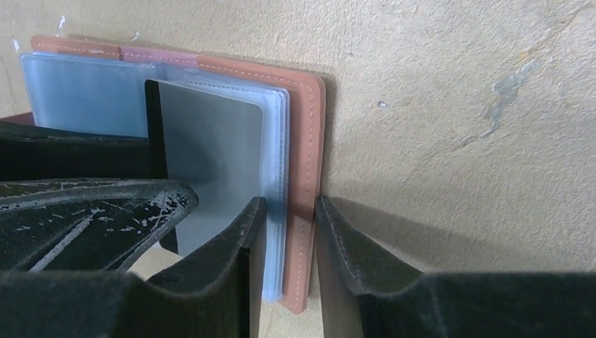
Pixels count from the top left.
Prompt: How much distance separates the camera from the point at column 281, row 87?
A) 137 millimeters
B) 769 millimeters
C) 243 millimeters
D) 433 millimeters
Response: A)

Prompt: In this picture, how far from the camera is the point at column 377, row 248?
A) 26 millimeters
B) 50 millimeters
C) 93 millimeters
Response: C)

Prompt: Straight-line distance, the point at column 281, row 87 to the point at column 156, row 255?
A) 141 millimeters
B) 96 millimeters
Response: A)

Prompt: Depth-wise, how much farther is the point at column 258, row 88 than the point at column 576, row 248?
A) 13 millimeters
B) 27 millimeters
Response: B)

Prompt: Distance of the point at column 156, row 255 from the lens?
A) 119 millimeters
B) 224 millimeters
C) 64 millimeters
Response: B)

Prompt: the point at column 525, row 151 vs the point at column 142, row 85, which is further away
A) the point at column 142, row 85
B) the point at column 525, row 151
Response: A)

